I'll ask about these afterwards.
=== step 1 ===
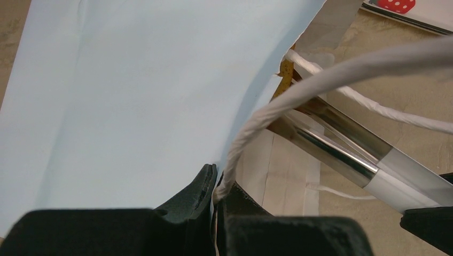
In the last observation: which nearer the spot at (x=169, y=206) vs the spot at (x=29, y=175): spot at (x=169, y=206)
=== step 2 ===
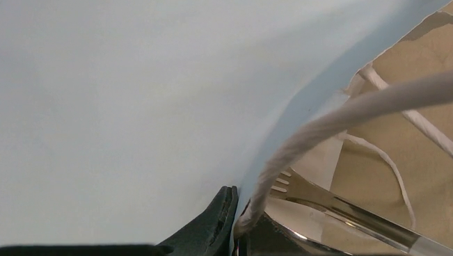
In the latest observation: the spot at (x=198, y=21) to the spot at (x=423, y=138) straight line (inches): 9
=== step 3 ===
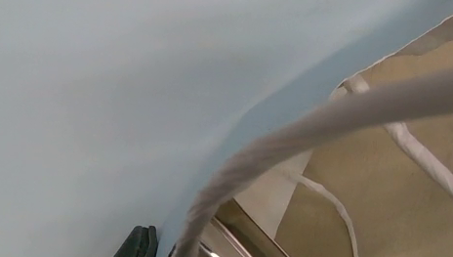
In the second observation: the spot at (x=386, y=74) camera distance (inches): 11
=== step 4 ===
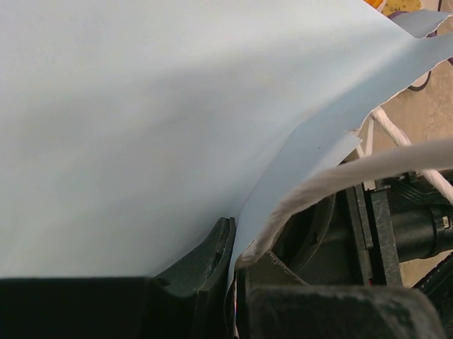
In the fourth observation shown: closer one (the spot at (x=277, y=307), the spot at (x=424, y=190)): spot at (x=277, y=307)
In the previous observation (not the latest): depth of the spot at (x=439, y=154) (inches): 13
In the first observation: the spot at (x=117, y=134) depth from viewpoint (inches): 11
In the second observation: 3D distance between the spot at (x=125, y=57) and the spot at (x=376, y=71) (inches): 9
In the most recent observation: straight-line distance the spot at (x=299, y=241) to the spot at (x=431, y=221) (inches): 3
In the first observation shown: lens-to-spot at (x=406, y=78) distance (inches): 11
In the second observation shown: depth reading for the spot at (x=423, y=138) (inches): 11
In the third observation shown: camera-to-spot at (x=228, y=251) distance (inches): 11
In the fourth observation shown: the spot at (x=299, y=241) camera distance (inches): 7
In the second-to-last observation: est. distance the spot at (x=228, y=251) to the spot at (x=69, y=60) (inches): 6
